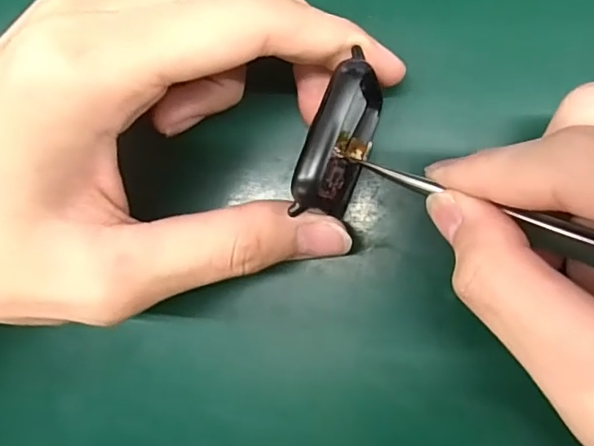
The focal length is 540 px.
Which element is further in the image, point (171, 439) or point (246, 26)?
point (171, 439)

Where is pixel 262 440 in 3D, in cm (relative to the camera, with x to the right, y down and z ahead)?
(-1.1, 7.1, 18.5)

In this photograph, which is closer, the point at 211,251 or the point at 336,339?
the point at 211,251

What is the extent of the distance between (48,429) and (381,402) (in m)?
0.11

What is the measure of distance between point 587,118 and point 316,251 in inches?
3.13

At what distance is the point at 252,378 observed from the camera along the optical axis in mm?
184

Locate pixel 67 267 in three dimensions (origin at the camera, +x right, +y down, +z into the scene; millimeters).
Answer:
(-57, 11, 141)

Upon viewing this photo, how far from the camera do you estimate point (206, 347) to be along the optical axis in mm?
185

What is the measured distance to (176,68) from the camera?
0.13m

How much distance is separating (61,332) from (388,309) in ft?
0.36

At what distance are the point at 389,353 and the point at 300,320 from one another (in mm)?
31

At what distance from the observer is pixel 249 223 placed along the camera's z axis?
148 mm

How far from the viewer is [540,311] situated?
11.8 cm

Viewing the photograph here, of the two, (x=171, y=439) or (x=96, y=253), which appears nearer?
(x=96, y=253)

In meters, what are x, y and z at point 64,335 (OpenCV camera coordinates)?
(-0.077, 0.037, 0.189)

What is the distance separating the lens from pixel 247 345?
0.18m

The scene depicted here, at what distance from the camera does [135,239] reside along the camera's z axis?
14.5 centimetres

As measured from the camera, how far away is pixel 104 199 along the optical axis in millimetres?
146

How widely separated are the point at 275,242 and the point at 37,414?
4.29 inches

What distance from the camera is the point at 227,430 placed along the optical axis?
186 mm

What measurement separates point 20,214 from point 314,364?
0.10 m
